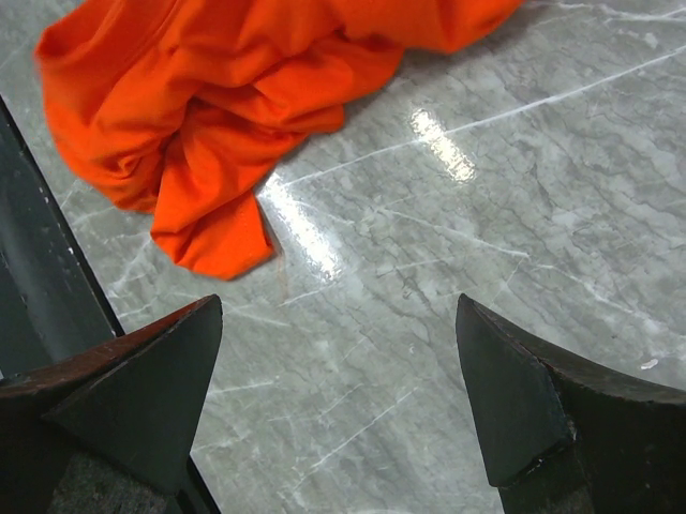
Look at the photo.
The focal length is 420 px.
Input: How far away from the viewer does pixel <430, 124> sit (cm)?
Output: 26.0 centimetres.
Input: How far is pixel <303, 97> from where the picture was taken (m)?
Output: 0.249 metres.
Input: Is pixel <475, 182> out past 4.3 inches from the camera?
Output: Yep.
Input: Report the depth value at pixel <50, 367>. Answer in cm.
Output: 8.5 centimetres.
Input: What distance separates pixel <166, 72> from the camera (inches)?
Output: 9.7 inches.
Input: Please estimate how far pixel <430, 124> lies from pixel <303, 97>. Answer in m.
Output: 0.079 metres.
